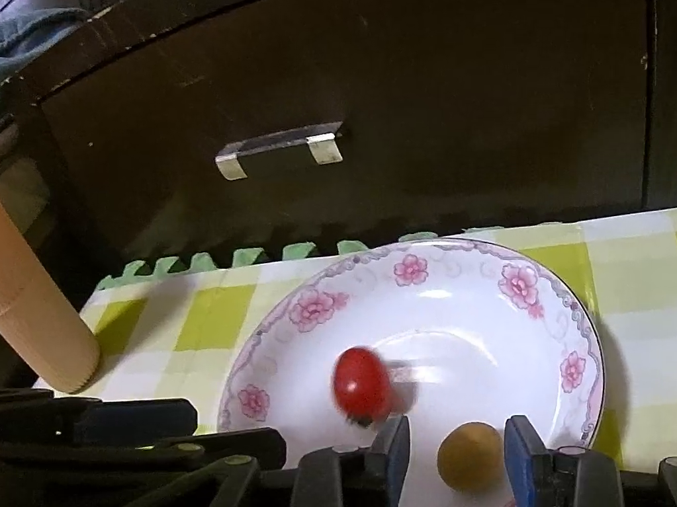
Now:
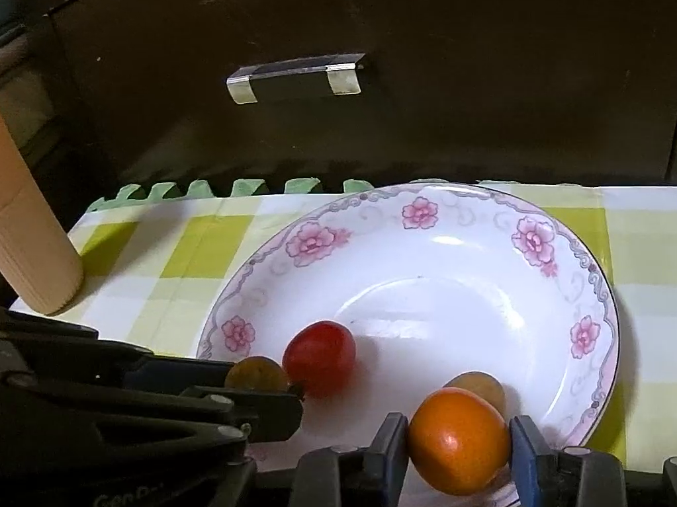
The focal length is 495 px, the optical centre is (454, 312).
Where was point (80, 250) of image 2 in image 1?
[94, 330]
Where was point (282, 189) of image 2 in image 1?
[280, 256]
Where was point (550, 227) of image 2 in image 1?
[533, 271]
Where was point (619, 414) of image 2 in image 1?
[613, 441]
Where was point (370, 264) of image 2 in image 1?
[369, 323]
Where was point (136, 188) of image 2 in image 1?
[141, 264]
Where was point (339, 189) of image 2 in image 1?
[334, 251]
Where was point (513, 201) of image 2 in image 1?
[496, 250]
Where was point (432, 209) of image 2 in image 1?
[421, 264]
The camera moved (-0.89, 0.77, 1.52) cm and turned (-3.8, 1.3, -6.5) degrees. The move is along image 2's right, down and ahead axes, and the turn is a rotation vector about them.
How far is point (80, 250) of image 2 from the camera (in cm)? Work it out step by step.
Same point in image 1: (94, 330)
Lens distortion: too large to triangulate
Depth ≈ 31.5 cm
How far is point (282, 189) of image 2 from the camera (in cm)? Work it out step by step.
Same point in image 1: (280, 256)
Lens distortion: too large to triangulate
Depth ≈ 34.3 cm
